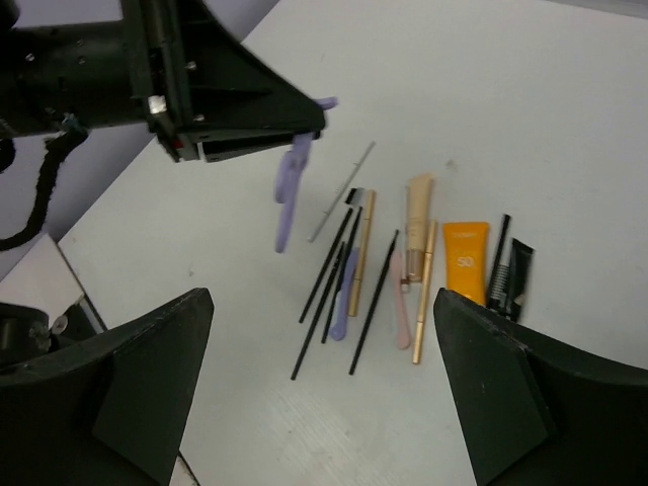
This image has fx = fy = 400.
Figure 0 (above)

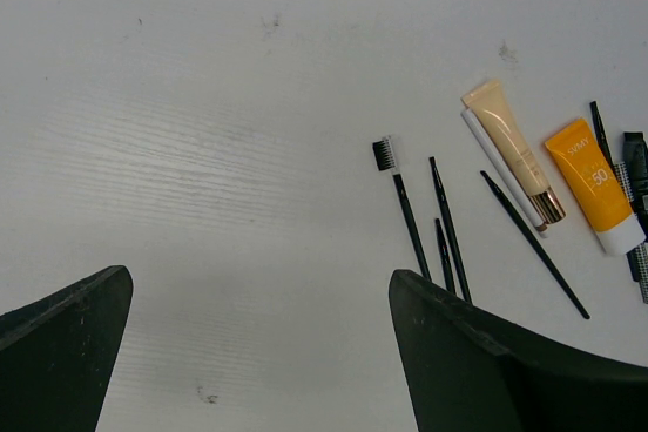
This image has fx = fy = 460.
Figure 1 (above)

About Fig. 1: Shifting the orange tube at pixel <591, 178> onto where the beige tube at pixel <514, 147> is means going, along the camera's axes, 0.068 m to the left, 0.024 m up and 0.010 m back.
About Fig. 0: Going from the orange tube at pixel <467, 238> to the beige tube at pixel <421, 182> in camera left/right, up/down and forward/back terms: 0.032 m to the left, 0.063 m up and 0.052 m forward.
